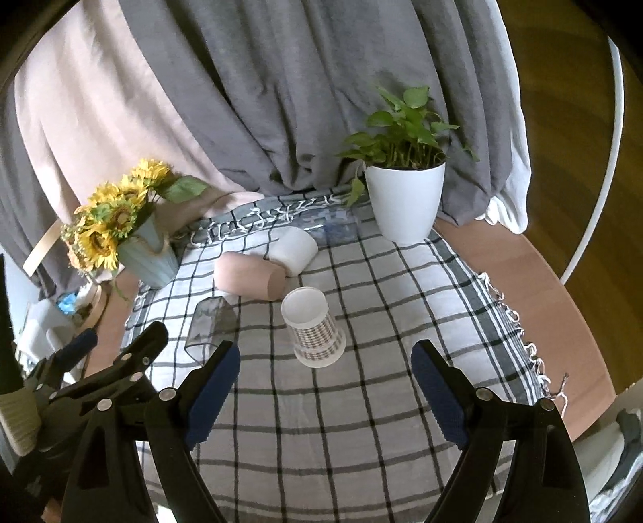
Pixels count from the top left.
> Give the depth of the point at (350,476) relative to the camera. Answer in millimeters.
201
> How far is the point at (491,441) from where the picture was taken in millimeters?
47
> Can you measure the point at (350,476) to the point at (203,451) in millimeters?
191
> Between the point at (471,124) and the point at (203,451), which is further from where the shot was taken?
point at (471,124)
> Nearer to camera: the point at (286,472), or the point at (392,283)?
point at (286,472)
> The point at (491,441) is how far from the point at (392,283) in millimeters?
331
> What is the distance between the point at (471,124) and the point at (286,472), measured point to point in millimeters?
552
